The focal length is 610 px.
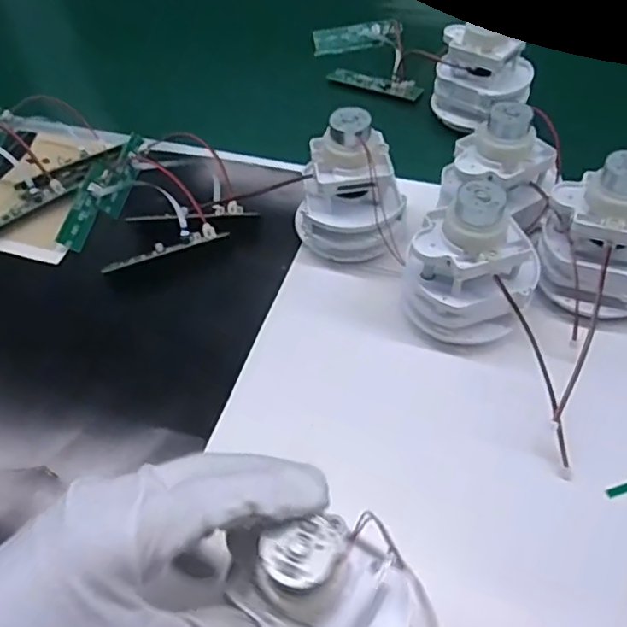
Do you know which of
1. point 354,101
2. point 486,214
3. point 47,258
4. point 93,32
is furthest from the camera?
point 93,32

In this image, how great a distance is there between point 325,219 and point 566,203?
0.443ft

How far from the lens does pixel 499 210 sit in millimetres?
297

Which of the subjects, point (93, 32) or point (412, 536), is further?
point (93, 32)

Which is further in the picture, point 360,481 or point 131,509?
point 360,481

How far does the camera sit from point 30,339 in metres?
0.375

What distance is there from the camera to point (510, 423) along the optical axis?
1.184 feet

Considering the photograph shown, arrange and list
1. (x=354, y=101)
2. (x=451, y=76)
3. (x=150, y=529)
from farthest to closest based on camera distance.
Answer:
1. (x=354, y=101)
2. (x=451, y=76)
3. (x=150, y=529)

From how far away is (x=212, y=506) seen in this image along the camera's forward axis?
19.0 cm

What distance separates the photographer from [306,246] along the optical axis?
39.6 cm

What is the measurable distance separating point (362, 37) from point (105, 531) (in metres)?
0.527

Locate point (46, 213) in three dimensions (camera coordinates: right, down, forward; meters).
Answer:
(-0.189, -0.070, 0.432)

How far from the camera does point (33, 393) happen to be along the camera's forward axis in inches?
13.65

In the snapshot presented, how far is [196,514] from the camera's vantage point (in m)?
0.188

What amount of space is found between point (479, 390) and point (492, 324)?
54mm

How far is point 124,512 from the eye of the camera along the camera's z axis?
0.188 m

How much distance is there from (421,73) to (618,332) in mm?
278

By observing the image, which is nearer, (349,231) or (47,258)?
(349,231)

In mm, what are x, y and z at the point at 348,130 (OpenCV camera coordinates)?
(20, -103, 341)

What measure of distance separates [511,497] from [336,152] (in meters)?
0.223

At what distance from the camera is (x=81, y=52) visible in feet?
3.984

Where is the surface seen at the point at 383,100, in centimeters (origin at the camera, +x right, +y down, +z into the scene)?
(6.0, -18.2, 52.2)

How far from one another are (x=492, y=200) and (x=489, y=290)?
1.85 inches
